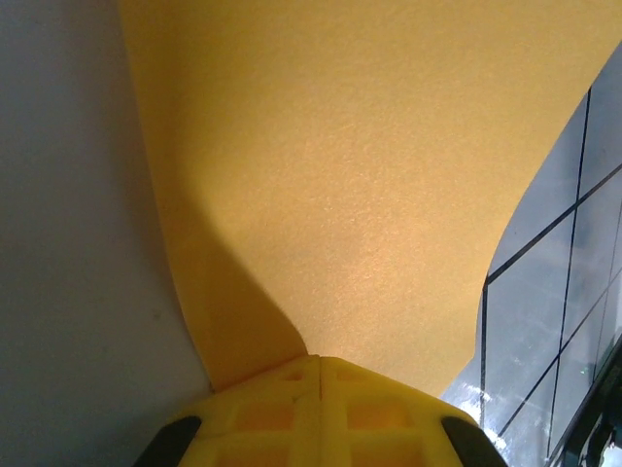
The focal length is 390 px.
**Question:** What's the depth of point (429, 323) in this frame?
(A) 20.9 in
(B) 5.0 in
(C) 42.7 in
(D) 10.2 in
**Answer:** B

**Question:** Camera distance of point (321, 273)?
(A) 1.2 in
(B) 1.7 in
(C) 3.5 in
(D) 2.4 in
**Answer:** C

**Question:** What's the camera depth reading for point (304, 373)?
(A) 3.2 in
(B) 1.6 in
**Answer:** A

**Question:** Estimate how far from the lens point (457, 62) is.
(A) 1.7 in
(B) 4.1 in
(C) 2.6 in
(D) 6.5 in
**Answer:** B

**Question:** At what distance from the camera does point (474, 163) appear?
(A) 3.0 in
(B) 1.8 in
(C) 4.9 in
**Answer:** C

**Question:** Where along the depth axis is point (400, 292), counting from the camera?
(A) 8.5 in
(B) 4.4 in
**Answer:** B

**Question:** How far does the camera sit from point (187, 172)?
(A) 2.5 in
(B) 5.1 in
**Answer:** A

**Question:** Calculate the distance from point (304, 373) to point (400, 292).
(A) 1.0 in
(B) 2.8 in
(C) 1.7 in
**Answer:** C

